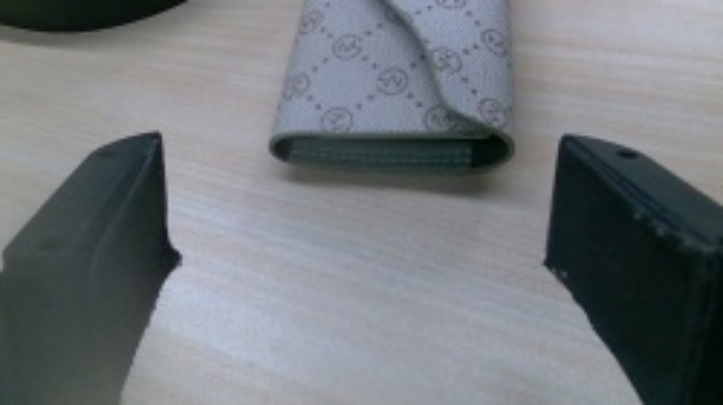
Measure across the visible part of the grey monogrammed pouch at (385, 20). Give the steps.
Actual size: about 5.9 cm
Edges: (302, 20), (507, 20)
Size in the image = 507 - 302 = 205 px
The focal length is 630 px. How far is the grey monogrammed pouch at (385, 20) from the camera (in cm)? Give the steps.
Distance = focal length * actual size / size in the image = 630 * 5.9 / 205 = 18.1 cm
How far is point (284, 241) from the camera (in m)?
0.17
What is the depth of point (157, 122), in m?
0.20
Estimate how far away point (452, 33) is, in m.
0.17
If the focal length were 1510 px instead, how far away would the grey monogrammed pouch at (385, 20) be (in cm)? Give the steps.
Distance = focal length * actual size / size in the image = 1510 * 5.9 / 205 = 43.5 cm
